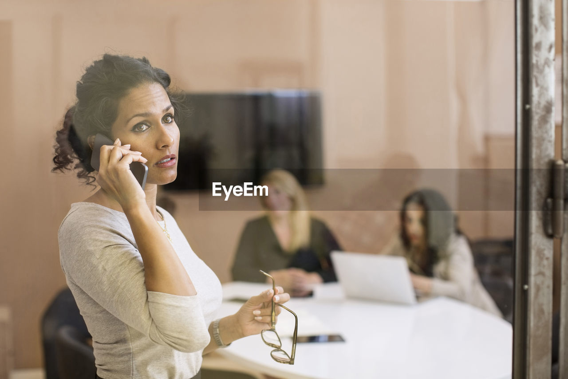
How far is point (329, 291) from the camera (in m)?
2.806
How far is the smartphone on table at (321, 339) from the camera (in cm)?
256.6
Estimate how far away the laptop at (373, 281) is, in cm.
336.9
